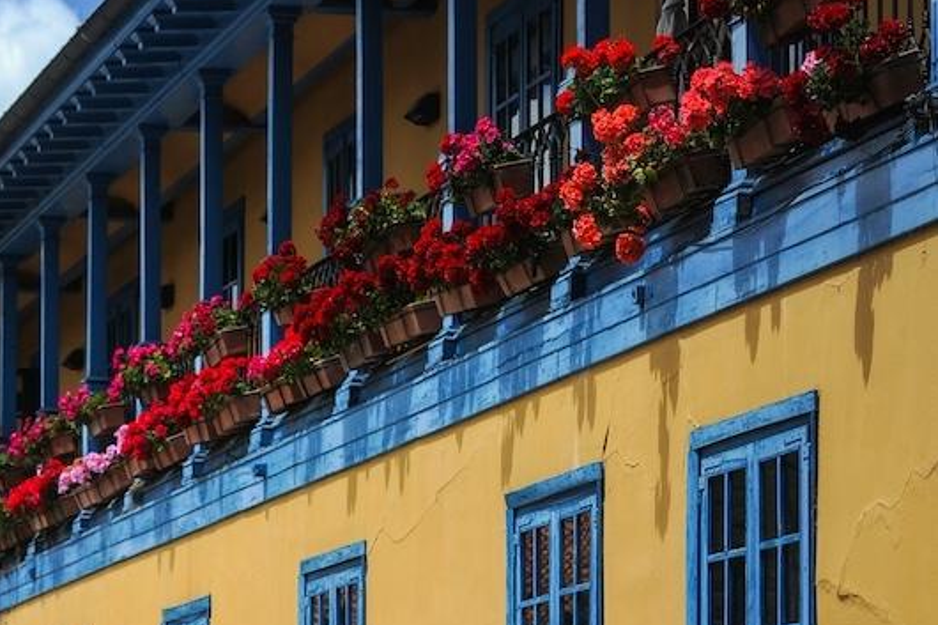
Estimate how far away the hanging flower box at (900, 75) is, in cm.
1104.7
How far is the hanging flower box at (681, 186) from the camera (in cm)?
1257.0
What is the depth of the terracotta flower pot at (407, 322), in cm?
1590.6
